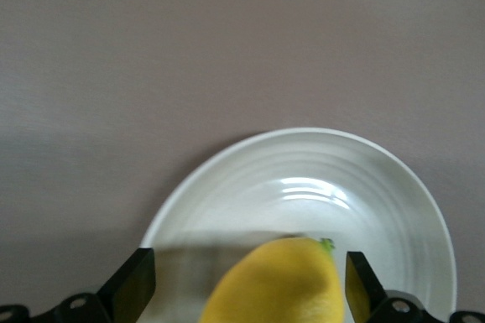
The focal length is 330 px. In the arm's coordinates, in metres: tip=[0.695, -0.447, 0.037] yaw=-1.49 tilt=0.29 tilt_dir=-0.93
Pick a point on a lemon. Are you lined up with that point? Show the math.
Lemon: at (280, 295)
Spot straight below the gripper: (250, 266)
Gap right in the picture ≈ 0.009 m
Gap up in the picture ≈ -0.007 m
Picture right, in the arm's axes = (cos(yaw), sin(yaw)) = (cos(-1.49), sin(-1.49)) = (0.081, -0.997)
Picture up, in the arm's axes = (-sin(yaw), cos(yaw)) = (0.997, 0.081)
Move = gap right × picture right + gap up × picture up = 0.009 × (0.081, -0.997) + (-0.007) × (0.997, 0.081) = (-0.006, -0.010) m
Target = tip + move = (0.695, -0.447) + (-0.006, -0.010) = (0.689, -0.457) m
Distance to move = √((-0.006)² + (-0.010)²) = 0.012 m
Lined up (within 0.02 m)? 0.012 < 0.02, so yes
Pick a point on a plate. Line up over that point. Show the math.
Plate: at (315, 182)
Spot straight below the gripper: (250, 266)
Gap right in the picture ≈ 0.045 m
Gap up in the picture ≈ 0.039 m
Picture right, in the arm's axes = (cos(yaw), sin(yaw)) = (cos(-1.49), sin(-1.49)) = (0.081, -0.997)
Picture up, in the arm's axes = (-sin(yaw), cos(yaw)) = (0.997, 0.081)
Move = gap right × picture right + gap up × picture up = 0.045 × (0.081, -0.997) + 0.039 × (0.997, 0.081) = (0.043, -0.042) m
Target = tip + move = (0.695, -0.447) + (0.043, -0.042) = (0.738, -0.489) m
Distance to move = √(0.043² + (-0.042)²) = 0.060 m
Lined up to begin with (within 0.02 m)? 0.060 ≥ 0.02, so no
